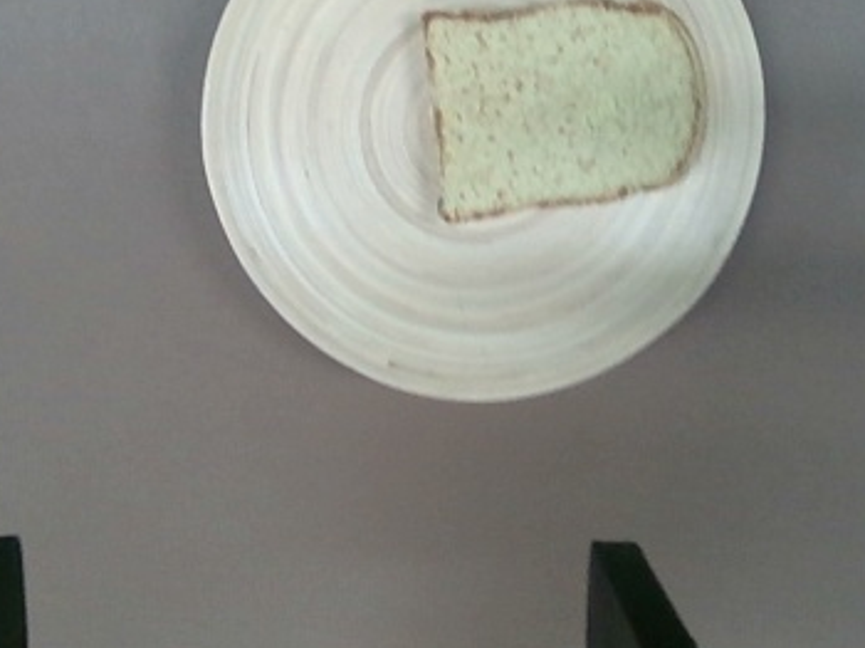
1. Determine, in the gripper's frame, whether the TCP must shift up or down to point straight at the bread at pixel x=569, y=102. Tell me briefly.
It's up in the gripper's frame.
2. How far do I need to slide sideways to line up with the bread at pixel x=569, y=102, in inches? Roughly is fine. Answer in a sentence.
The side offset from the fingertips to the bread at pixel x=569, y=102 works out to 5in right.
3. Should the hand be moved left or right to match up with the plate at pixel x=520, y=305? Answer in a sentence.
Compared with the jaws, the plate at pixel x=520, y=305 is off to the right.
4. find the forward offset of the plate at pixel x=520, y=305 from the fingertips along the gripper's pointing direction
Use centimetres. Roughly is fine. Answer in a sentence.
The forward distance from the fingertips along the gripper's axis to the plate at pixel x=520, y=305 is 39cm.
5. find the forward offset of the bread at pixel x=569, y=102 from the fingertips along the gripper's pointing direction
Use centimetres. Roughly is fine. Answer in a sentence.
The remaining forward travel before the fingers are even with the bread at pixel x=569, y=102 is 36cm.
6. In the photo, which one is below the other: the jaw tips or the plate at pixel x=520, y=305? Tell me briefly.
In the photo, the jaw tips are below the plate at pixel x=520, y=305.
